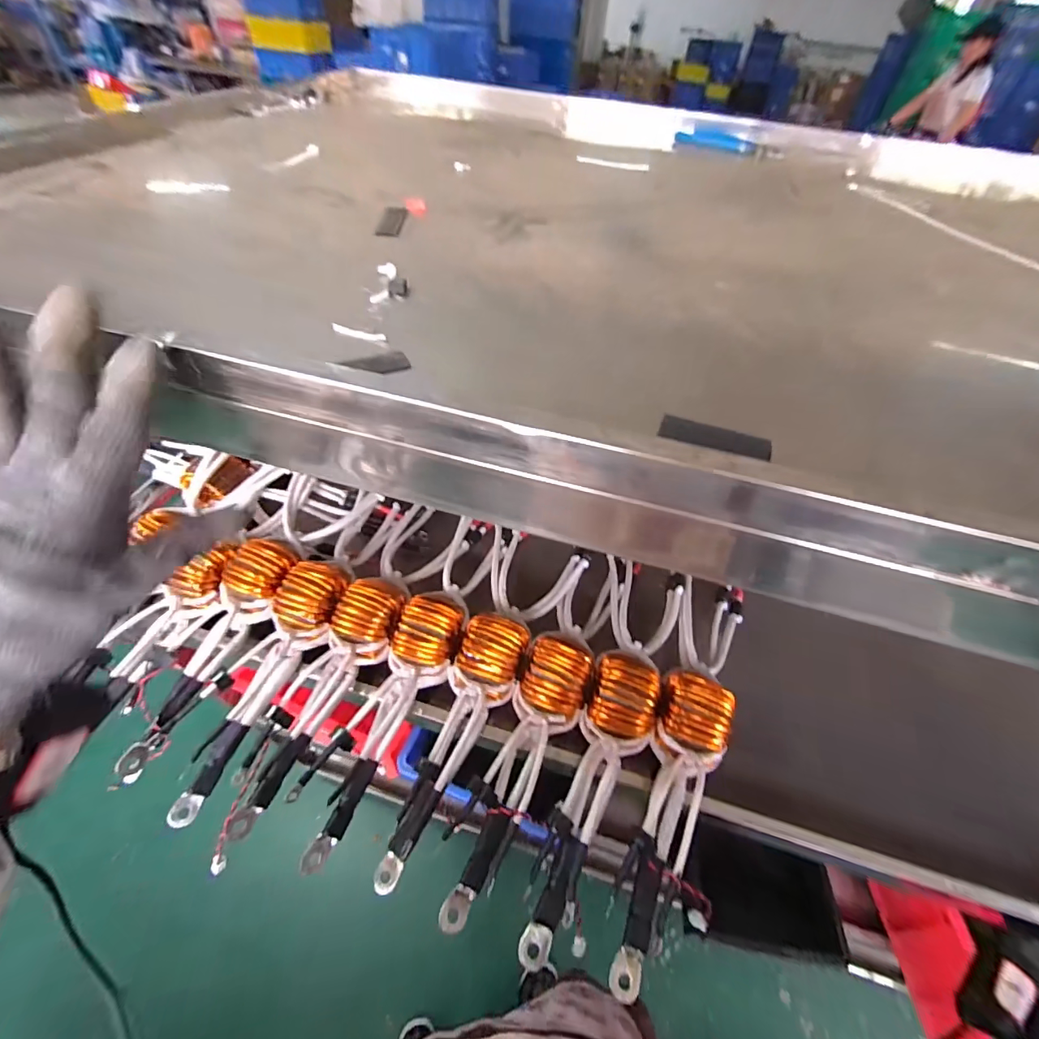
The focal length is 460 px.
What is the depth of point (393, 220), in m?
0.361
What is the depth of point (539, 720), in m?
0.442
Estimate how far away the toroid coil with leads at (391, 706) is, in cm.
49.4
